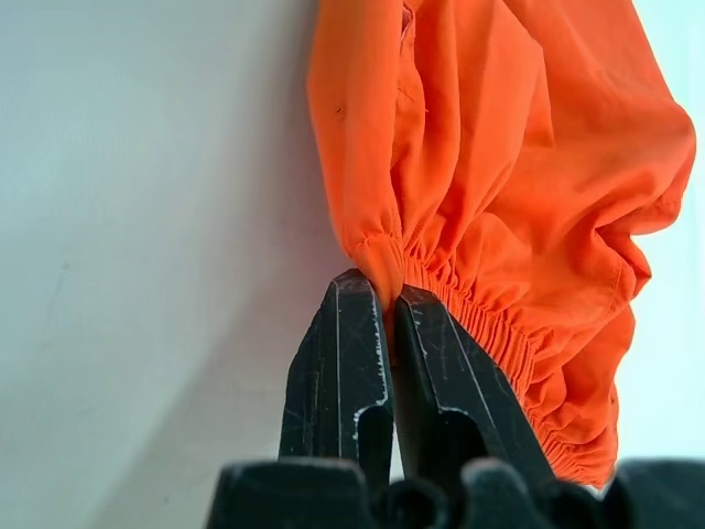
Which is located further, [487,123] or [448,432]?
[487,123]

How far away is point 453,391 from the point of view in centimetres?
6.1

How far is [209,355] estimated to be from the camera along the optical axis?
0.110 meters

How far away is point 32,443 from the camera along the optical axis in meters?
0.088

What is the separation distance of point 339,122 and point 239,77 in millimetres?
39

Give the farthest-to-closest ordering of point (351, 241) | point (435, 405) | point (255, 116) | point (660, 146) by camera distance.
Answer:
point (660, 146), point (255, 116), point (351, 241), point (435, 405)

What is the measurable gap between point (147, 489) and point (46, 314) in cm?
4.6

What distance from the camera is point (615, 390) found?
17.6 cm

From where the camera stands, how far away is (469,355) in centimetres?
6.7

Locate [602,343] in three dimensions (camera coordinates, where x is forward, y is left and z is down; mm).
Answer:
(169, -100, 31)

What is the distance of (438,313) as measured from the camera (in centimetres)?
7.4

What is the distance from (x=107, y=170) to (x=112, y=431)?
0.059m

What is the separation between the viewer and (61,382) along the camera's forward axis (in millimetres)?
92

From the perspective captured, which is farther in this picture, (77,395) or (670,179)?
(670,179)

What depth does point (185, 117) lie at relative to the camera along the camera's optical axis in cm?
10.9

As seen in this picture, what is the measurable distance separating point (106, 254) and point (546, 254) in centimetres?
13.6

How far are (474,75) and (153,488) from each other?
5.25 inches

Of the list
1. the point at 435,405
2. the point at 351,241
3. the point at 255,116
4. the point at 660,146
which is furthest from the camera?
the point at 660,146

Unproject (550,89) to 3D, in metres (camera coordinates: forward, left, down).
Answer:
(0.160, -0.076, -0.064)

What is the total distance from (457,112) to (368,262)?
0.054 m

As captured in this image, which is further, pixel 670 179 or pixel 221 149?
pixel 670 179

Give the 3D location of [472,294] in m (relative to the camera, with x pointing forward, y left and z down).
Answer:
(0.127, -0.037, 0.009)

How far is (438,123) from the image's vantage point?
11.0 centimetres
